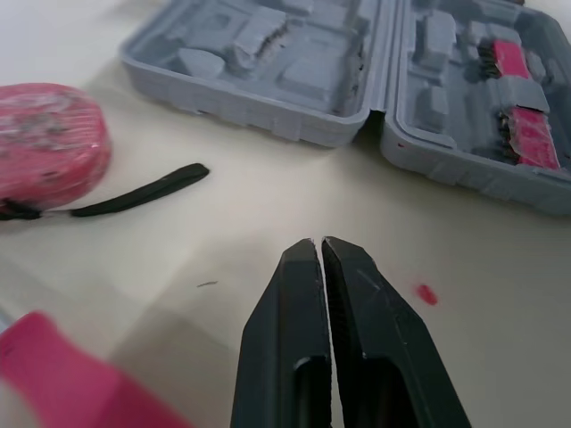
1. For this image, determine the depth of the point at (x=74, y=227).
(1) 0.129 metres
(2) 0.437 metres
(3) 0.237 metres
(1) 0.129 metres
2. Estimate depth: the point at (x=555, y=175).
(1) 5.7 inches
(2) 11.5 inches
(1) 5.7 inches
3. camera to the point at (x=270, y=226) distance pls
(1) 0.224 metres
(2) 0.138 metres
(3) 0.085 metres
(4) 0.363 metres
(2) 0.138 metres
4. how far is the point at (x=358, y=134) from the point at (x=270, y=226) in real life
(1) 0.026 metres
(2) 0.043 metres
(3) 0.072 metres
(3) 0.072 metres
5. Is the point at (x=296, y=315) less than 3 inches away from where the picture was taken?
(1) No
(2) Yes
(2) Yes
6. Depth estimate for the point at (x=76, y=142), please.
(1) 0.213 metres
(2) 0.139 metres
(2) 0.139 metres
